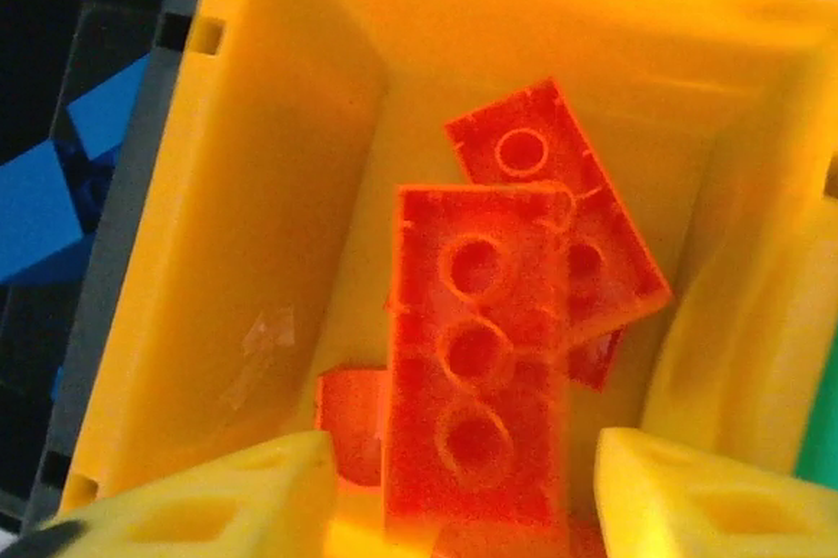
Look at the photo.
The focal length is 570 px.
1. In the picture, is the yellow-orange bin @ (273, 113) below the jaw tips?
no
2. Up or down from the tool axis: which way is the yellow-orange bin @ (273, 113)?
up
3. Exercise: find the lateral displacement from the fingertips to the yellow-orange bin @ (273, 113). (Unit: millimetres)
left by 41 mm
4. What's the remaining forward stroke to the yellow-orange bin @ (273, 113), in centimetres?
5.3 cm
